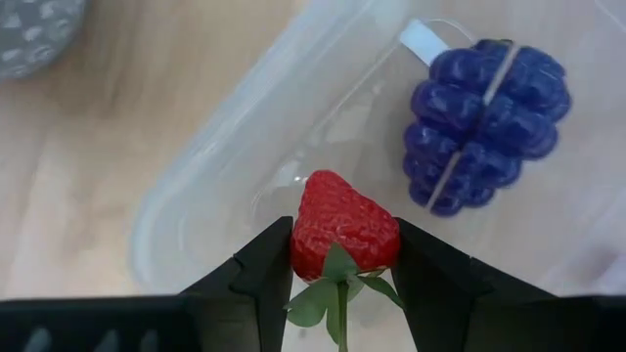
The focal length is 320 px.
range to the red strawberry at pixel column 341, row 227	86 millimeters
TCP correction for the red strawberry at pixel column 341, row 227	left by 3 millimeters, up by 13 millimeters
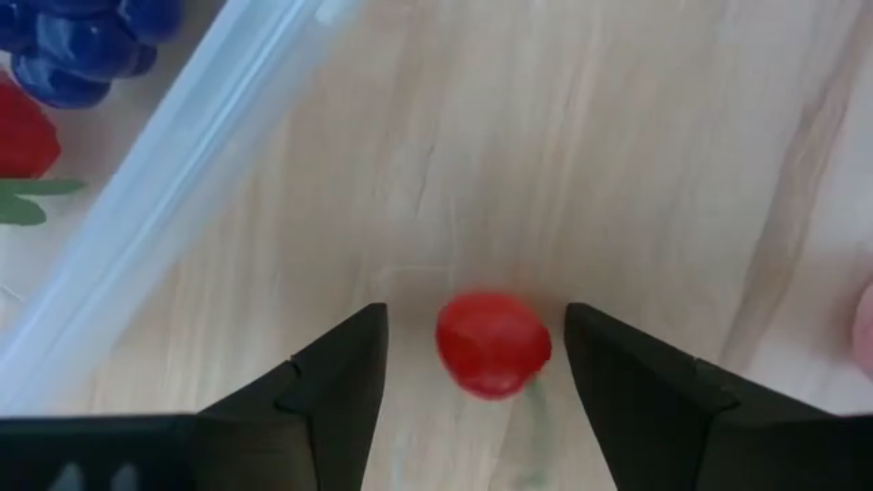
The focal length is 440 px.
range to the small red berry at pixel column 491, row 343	102 millimeters
